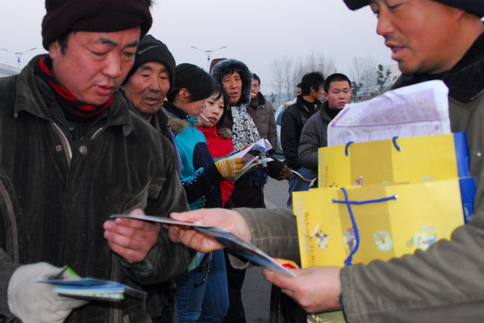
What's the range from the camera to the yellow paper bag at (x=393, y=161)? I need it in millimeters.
1030 mm.
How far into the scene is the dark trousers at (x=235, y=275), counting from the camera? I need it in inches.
105.1 in.
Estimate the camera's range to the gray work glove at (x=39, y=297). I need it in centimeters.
101.5 cm.
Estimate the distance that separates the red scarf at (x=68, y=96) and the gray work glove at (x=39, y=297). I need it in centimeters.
43.8 cm.
